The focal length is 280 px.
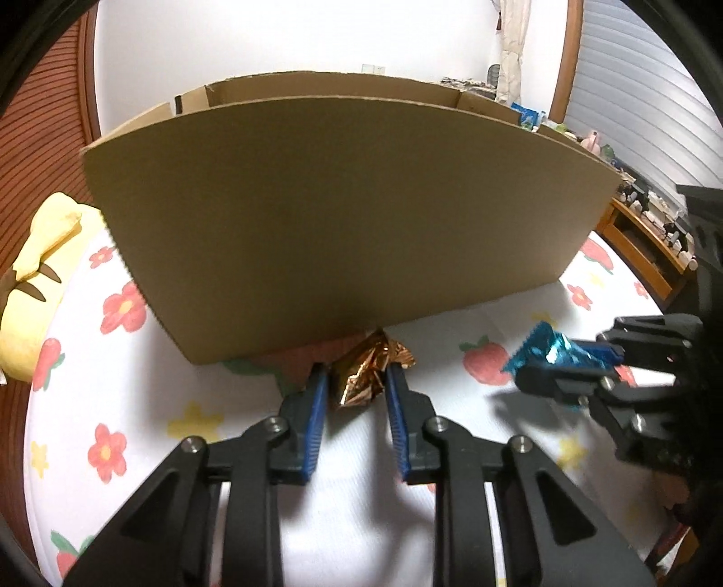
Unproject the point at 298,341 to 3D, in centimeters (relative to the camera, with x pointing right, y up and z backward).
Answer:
(-3.1, -2.1, -13.9)

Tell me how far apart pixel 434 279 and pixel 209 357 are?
0.120 metres

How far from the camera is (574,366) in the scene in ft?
0.306

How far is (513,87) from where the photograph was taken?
1299mm

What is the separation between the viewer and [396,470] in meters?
0.105

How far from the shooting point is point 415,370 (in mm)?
141

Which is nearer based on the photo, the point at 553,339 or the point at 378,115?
the point at 378,115

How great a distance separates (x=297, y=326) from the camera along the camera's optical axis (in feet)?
0.421

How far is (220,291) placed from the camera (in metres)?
0.095

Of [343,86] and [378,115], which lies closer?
[378,115]

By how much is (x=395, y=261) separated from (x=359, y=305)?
3.0 centimetres

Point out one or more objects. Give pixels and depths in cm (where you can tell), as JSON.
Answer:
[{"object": "large open cardboard box", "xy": [344, 226], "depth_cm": 9.1}, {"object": "yellow plush toy", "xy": [41, 280]}, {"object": "gold foil snack packet", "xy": [368, 373], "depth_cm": 12.0}]

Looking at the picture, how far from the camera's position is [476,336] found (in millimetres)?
158

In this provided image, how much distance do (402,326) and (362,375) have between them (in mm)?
50

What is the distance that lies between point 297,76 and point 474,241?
248 millimetres

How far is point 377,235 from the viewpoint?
9.9cm

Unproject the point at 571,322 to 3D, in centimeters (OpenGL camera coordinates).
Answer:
(17.1, -1.8, -17.6)

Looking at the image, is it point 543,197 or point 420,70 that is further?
point 420,70
